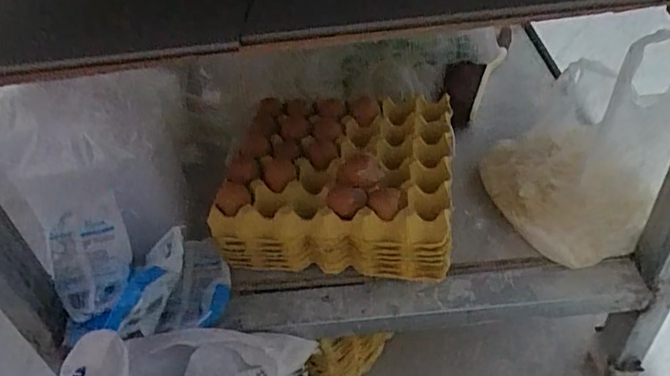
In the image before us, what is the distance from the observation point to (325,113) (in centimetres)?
81.3

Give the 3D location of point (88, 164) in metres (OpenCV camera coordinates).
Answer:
(-0.306, -0.029, 0.668)

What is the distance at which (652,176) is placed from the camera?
2.083ft

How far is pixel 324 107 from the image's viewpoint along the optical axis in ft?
2.675

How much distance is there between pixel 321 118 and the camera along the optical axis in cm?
80.8

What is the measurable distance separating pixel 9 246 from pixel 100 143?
6.07 inches

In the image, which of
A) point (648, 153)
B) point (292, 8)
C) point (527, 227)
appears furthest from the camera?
point (527, 227)

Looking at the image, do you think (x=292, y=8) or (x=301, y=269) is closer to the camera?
(x=292, y=8)

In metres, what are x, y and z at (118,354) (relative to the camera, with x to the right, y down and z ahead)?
(-0.234, 0.180, 0.584)

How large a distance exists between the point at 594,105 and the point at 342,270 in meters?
0.498

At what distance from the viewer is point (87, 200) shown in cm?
68.0

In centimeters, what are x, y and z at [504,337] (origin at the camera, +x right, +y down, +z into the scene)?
(27.7, 24.5, 87.4)

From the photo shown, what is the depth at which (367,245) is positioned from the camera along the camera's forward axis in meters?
0.645

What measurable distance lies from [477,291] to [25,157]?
597 millimetres

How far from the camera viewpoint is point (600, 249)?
2.199ft

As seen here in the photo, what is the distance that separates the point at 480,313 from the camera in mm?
675

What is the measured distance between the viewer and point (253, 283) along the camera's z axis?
730mm

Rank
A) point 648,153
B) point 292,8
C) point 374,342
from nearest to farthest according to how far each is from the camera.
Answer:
1. point 292,8
2. point 648,153
3. point 374,342

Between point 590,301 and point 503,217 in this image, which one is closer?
point 590,301

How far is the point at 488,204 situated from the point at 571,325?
283 mm

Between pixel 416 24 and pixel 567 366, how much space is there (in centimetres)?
67.4

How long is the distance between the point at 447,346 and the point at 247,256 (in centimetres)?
38.8

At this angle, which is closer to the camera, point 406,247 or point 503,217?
point 406,247
